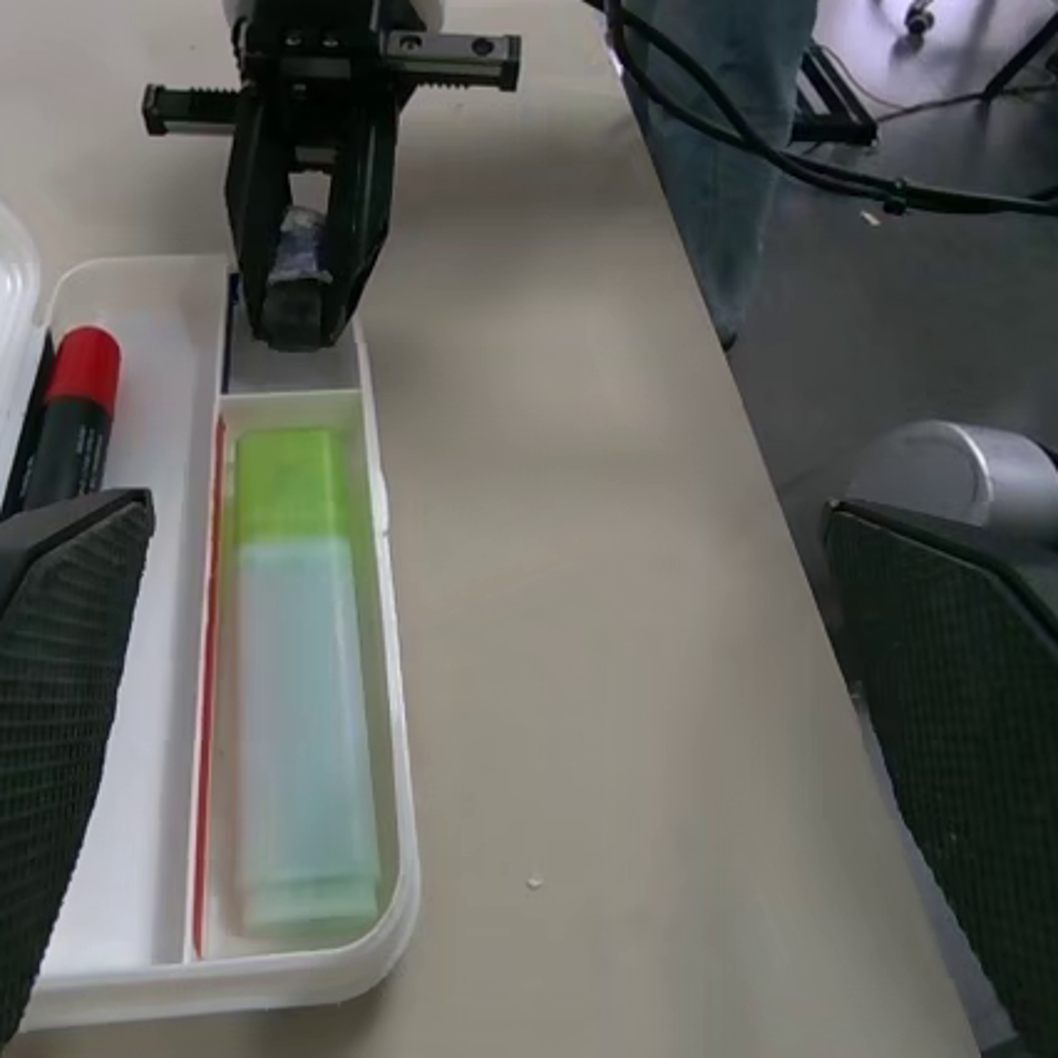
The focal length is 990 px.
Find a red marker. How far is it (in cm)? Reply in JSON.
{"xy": [80, 401], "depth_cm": 24.0}
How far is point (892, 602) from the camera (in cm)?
9.0
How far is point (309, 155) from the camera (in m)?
0.262
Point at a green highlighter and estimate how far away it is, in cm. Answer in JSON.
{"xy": [306, 795], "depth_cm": 18.0}
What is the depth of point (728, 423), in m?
0.271
